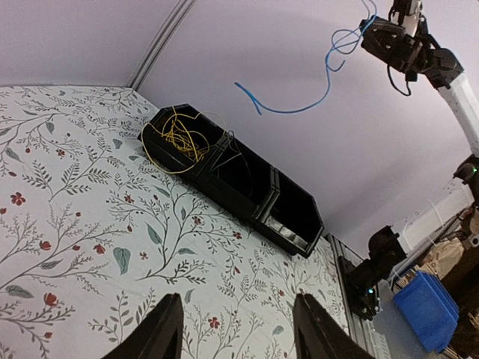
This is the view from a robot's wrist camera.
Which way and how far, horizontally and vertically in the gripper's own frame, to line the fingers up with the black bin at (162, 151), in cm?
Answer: Shift 12.5 cm to the left and 5.0 cm down.
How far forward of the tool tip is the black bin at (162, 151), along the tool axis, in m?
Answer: 0.319 m along the approach axis.
